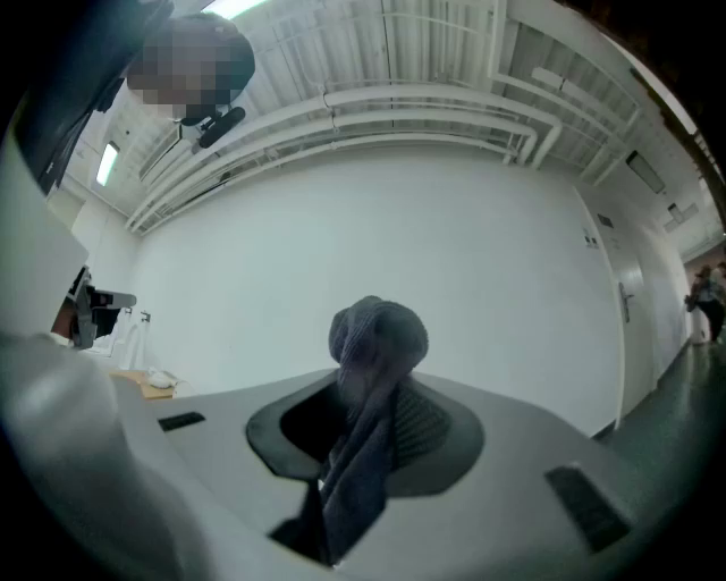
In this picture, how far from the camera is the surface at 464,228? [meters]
Roughly 0.85m from the viewpoint.
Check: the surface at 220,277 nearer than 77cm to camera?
No
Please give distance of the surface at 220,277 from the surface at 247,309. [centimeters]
I'd say 41cm.
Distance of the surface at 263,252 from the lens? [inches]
Looks like 39in.
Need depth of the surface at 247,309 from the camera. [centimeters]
It's 88cm away.
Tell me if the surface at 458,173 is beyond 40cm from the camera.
Yes
